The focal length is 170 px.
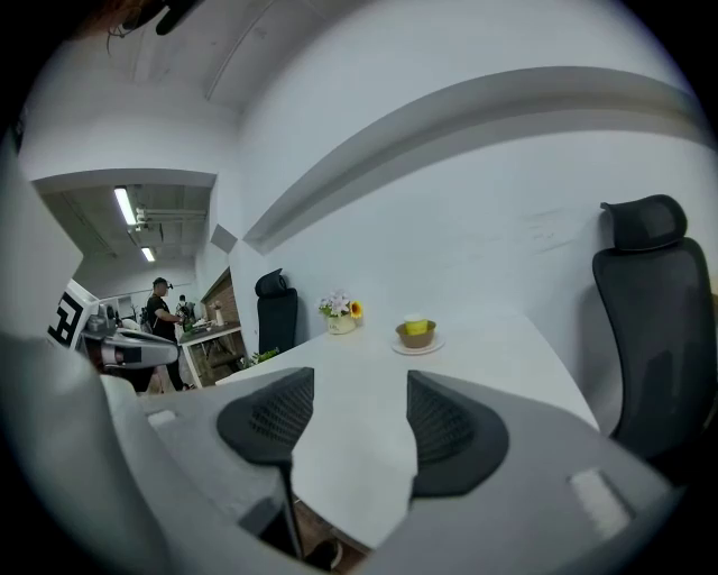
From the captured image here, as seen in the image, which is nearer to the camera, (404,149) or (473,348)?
(473,348)

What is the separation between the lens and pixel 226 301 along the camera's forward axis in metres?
2.197

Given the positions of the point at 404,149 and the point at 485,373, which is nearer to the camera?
the point at 485,373

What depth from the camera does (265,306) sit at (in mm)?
1070

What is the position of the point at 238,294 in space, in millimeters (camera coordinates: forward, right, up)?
(1233, -1019, -72)

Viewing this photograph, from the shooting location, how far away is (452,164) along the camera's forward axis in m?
0.454

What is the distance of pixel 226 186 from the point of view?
1.016m

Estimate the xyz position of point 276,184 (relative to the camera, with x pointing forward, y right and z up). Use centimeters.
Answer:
(76.5, -44.5, 53.6)

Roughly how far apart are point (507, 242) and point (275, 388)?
0.617 m

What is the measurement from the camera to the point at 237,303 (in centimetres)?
128.3

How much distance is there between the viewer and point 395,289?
647mm

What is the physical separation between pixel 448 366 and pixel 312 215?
2.892ft

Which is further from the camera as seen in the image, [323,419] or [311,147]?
[311,147]

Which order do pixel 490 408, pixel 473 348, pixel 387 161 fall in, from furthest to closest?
pixel 387 161, pixel 473 348, pixel 490 408

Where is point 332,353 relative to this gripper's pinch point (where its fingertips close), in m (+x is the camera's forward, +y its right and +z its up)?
(0.417, -0.084, -0.164)

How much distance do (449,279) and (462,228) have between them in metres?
0.171

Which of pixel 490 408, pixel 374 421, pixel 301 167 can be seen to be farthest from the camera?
pixel 301 167

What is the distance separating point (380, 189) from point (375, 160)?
0.454 feet

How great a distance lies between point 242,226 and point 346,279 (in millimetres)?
955

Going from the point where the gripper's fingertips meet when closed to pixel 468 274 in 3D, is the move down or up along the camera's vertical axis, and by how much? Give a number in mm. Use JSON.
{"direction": "up", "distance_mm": 90}

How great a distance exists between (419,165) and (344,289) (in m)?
0.597

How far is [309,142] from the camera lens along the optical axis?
1.972 feet

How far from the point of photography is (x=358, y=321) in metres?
0.774

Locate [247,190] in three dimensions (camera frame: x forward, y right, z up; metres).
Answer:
(0.997, -0.821, 0.693)

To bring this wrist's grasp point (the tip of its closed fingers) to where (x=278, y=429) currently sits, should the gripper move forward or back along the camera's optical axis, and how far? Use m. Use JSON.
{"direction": "back", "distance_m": 0.050}

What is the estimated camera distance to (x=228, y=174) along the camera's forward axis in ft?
3.378

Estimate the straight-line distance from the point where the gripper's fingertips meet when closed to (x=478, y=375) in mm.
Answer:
287
